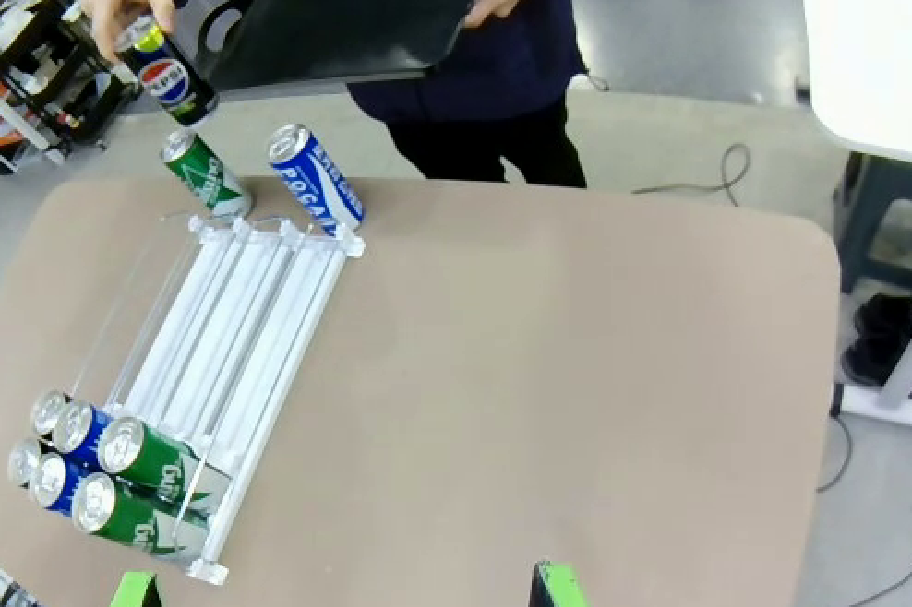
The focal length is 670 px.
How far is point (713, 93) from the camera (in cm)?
163.8
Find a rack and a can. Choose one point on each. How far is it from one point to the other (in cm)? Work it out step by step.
Rack: pixel (207, 371), depth ≈ 71.6 cm
Can: pixel (298, 159), depth ≈ 62.4 cm
Offset in the image plane ≈ 23.1 cm
Depth offset = 71.6 - 62.4 = 9.2 cm
Distance = sqrt(offset in the image plane^2 + depth offset^2) = sqrt(23.1^2 + 9.2^2) = 24.9 cm
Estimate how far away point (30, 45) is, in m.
2.648
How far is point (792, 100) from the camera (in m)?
1.520
